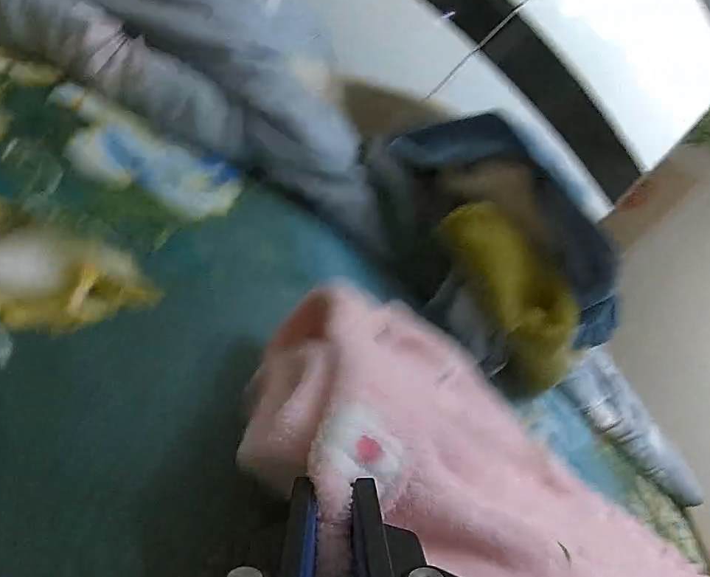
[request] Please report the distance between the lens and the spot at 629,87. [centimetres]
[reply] About 167 centimetres from the camera.
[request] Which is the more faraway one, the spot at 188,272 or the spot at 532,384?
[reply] The spot at 532,384 is the more distant one.
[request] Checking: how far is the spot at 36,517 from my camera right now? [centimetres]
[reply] The camera is 10 centimetres from the spot at 36,517.
